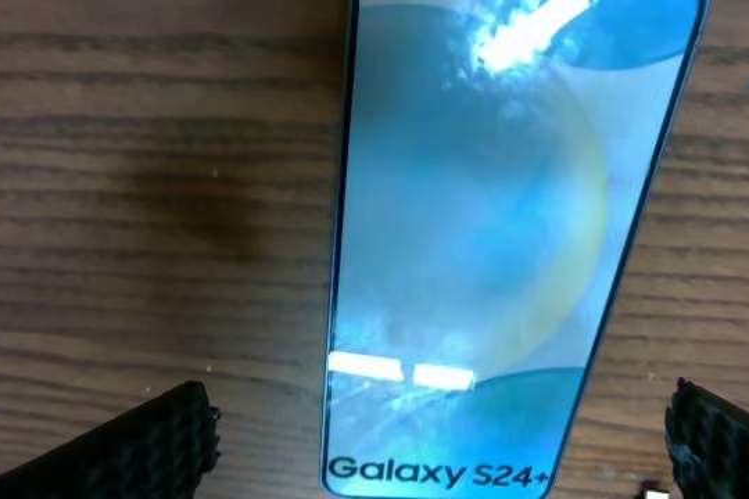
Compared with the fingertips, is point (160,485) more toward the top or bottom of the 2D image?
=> Bottom.
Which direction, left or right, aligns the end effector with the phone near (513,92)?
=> Right.
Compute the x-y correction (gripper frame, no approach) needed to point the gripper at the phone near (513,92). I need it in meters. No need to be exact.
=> Right 0.02 m, then up 0.06 m.
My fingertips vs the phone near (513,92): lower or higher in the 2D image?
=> Lower.
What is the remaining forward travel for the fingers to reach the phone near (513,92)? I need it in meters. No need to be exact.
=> 0.03 m.
